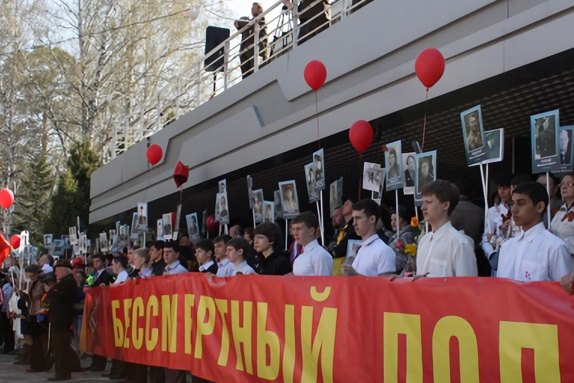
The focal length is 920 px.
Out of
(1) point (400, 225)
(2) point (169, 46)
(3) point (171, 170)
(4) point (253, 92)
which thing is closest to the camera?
(1) point (400, 225)

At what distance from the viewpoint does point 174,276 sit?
10594mm

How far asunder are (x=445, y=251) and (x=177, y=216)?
1193 cm

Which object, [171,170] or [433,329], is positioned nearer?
[433,329]

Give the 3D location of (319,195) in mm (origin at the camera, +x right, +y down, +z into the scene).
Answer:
(430, 60, 12364)

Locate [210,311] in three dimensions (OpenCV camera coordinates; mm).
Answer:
(-789, 1234, 9497)

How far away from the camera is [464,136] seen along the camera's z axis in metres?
8.80

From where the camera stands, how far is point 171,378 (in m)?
11.5

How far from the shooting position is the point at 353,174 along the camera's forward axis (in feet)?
58.3

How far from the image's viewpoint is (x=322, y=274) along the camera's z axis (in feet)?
27.7

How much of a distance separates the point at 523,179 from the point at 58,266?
31.1 feet

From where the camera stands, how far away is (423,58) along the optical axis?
9.79 m

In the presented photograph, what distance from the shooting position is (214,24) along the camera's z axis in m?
38.7

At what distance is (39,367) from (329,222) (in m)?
5.86

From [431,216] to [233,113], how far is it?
39.3 ft

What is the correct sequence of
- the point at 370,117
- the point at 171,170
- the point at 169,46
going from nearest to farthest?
1. the point at 370,117
2. the point at 171,170
3. the point at 169,46

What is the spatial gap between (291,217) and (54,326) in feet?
14.4

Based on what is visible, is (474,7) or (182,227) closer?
(474,7)

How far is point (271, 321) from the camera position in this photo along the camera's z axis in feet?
26.5

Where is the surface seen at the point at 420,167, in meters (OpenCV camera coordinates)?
(1.37, -0.24, 9.41)

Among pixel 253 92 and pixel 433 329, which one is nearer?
pixel 433 329

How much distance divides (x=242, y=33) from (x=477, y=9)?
9.58 m

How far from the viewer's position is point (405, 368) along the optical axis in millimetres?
6027
